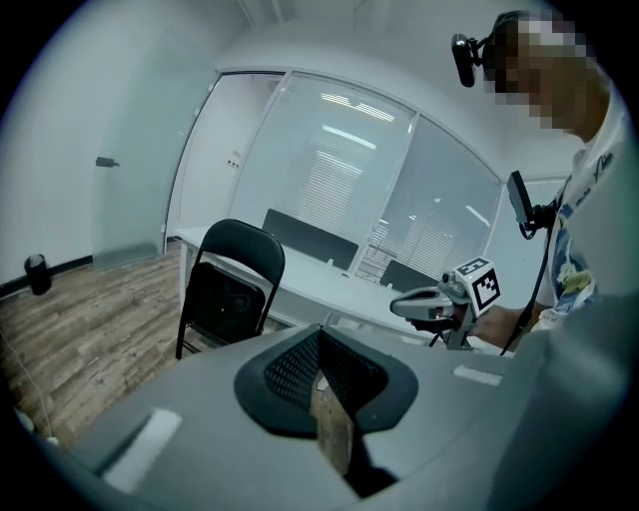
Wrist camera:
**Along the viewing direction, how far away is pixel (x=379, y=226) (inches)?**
~46.9 inches.

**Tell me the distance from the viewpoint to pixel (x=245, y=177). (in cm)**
~117.0 centimeters.

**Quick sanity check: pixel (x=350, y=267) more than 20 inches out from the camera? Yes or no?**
Yes.

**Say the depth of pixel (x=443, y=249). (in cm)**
~119.4 centimeters.

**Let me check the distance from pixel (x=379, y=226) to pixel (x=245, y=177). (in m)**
~1.238 meters.

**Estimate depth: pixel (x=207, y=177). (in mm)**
~1941 millimeters.

